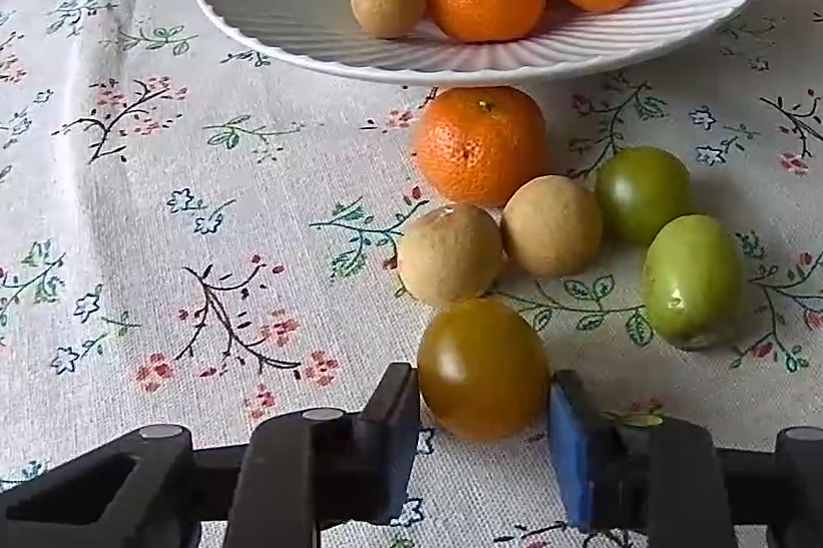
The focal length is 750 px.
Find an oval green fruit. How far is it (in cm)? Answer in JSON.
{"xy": [691, 278], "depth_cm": 16.7}
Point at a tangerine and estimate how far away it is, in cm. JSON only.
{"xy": [476, 141], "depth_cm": 20.1}
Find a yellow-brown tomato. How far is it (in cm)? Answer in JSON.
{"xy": [482, 367], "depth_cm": 14.7}
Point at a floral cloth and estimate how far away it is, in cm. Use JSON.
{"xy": [1, 230], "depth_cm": 21.3}
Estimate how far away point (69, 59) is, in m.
0.280
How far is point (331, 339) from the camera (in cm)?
18.5
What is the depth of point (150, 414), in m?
0.169
